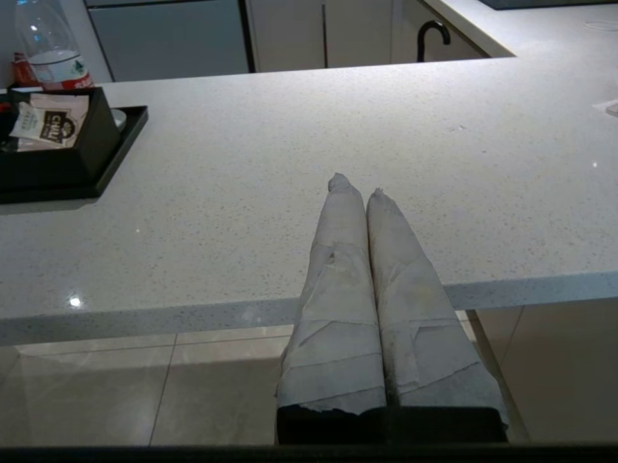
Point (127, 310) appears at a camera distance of 14.4 inches.
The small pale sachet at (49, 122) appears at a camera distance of 19.8 inches.
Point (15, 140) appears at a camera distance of 19.0 inches.
